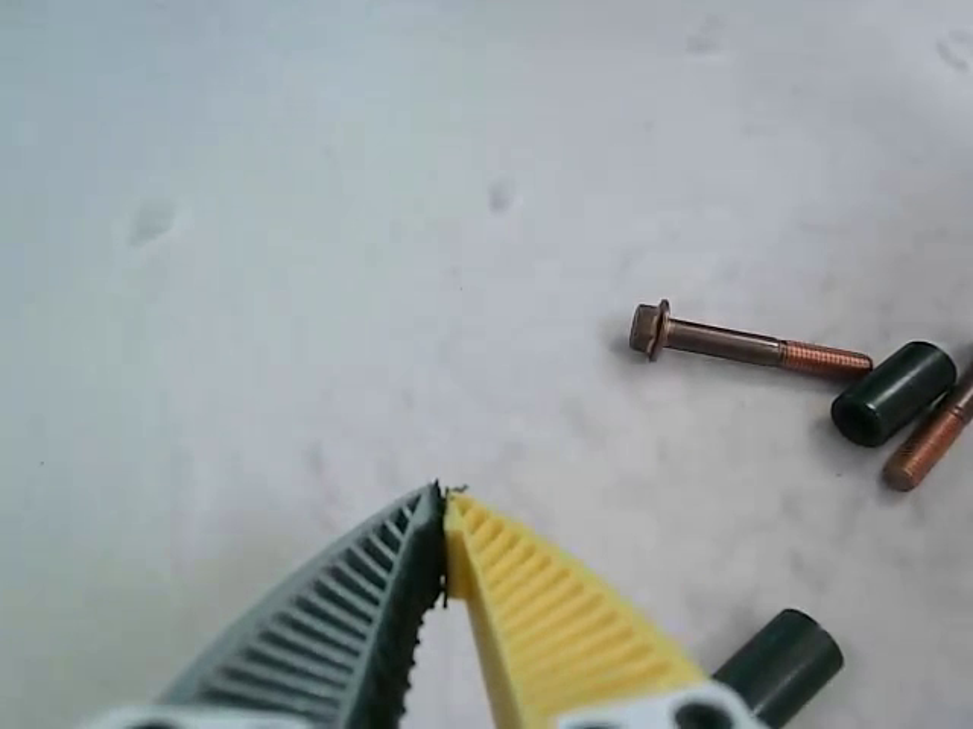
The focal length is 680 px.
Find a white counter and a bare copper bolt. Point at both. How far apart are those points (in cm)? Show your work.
White counter: at (304, 227), depth ≈ 26.8 cm
Bare copper bolt: at (745, 343), depth ≈ 21.3 cm
Difference in the image plane ≈ 15.9 cm
Depth difference = 26.8 − 21.3 = 5.5 cm
Straight-line distance = √(difference in the image plane² + depth difference²) = √(15.9² + 5.5²) = 16.8 cm
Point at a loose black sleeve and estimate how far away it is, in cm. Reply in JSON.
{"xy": [783, 661], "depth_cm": 16.2}
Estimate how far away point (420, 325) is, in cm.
23.5
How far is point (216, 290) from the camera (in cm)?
25.4
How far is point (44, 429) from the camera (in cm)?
22.8
